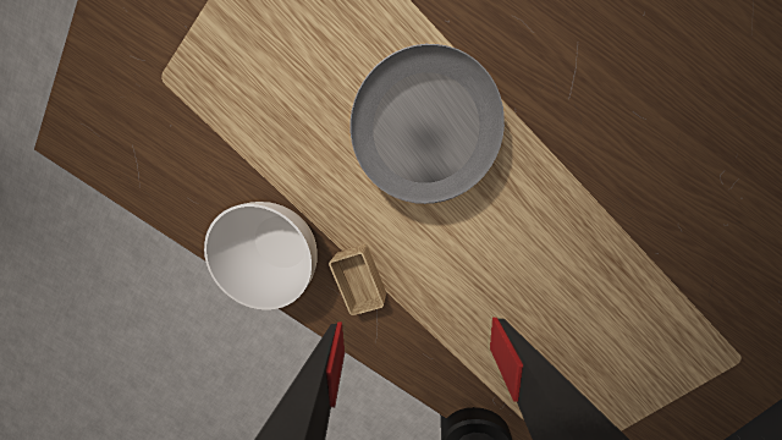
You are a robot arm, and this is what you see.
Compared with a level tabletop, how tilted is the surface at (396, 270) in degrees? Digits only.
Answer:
0
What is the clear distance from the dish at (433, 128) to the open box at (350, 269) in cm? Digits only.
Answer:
7.5
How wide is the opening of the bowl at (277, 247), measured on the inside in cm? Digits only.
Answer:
11.0
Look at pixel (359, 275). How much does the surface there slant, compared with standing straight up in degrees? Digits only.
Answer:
90
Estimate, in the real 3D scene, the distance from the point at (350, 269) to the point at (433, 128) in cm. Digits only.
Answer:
18.5
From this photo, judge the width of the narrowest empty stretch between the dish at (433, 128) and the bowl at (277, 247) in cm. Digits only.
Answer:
8.4
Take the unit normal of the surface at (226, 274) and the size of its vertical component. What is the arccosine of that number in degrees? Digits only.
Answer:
82
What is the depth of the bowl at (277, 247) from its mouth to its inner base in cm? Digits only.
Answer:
5.3
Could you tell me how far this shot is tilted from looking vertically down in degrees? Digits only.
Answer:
16
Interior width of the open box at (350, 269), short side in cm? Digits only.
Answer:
3.8
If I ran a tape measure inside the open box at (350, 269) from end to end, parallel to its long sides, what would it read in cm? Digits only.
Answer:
6.5
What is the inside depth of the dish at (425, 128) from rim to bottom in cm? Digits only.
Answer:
4.1
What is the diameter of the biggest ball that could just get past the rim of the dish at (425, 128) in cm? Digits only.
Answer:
13.5
